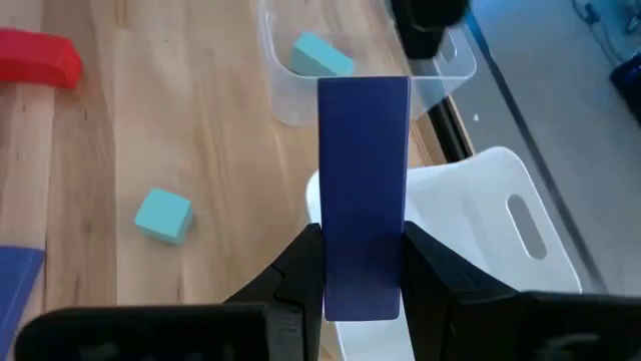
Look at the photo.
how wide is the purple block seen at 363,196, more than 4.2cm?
nope
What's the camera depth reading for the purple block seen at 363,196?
9.5cm, roughly.
